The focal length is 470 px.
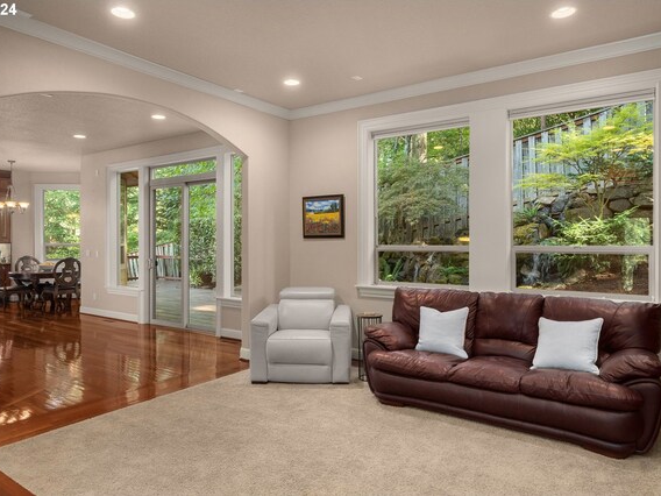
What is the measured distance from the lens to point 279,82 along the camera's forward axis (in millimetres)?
4702

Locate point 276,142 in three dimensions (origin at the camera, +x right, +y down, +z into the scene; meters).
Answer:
(-0.64, -1.25, 5.64)

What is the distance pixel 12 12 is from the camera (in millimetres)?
3204

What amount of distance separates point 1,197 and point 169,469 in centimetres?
1010

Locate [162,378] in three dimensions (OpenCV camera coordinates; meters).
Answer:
(-1.64, 1.27, 4.64)

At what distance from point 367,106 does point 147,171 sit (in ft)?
13.9

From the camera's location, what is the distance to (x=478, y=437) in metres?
3.19

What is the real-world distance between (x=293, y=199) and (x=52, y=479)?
12.4 feet

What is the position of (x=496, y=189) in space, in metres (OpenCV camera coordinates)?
(1.54, -0.55, 4.40)

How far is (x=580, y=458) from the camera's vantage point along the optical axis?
2.89 m

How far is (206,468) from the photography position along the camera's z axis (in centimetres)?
279

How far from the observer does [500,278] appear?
4.38m

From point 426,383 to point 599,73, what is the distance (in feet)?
9.55

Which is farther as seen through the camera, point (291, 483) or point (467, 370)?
point (467, 370)

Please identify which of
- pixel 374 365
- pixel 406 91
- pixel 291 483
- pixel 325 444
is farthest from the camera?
pixel 406 91

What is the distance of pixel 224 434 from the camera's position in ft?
10.8

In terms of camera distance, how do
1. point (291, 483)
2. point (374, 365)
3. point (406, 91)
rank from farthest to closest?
point (406, 91) → point (374, 365) → point (291, 483)

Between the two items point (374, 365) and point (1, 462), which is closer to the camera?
point (1, 462)

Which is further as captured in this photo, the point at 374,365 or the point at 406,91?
the point at 406,91

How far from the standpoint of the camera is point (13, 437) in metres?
3.26

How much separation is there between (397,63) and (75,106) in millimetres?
3906

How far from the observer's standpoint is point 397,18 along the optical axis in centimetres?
337

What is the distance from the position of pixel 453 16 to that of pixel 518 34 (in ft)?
2.13
